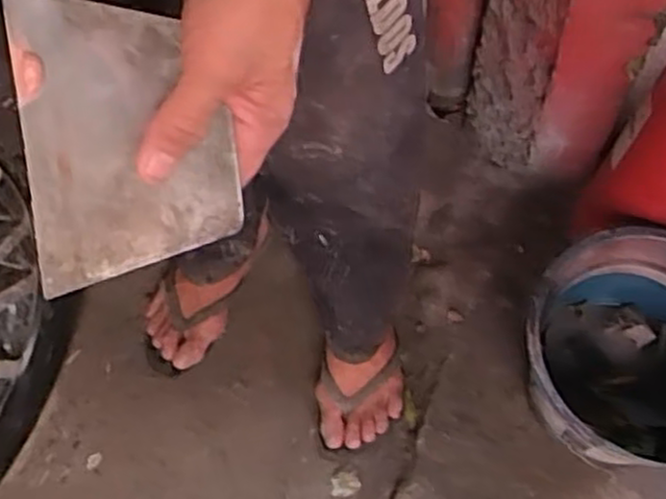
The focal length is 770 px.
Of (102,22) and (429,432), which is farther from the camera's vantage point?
(429,432)

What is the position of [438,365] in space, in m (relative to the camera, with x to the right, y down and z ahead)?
(0.135, 0.147, 0.972)

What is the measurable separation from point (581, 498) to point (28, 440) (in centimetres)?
70.8

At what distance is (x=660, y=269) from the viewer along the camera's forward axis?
31.34 inches

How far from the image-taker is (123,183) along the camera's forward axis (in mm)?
388

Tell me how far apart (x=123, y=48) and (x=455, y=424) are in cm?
67.2

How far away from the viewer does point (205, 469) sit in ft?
3.285

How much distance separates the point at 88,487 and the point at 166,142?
2.527 feet

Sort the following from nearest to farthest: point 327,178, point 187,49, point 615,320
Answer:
1. point 187,49
2. point 327,178
3. point 615,320

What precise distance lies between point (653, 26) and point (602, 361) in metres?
0.379

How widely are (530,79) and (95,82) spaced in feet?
2.007

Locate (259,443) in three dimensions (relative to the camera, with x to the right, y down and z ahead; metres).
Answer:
(-0.092, 0.249, 1.001)

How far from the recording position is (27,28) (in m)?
0.378

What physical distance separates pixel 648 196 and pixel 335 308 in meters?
0.358

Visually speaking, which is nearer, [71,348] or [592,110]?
[592,110]

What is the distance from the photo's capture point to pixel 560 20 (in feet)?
2.456

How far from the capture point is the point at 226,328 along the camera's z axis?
3.541 feet

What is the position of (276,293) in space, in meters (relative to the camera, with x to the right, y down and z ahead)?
(-0.077, 0.060, 1.080)

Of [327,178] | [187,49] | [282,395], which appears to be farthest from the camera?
[282,395]

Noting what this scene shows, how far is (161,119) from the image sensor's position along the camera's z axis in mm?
367

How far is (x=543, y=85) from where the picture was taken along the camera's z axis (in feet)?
2.825

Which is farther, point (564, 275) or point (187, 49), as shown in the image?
point (564, 275)

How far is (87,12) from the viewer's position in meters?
0.383
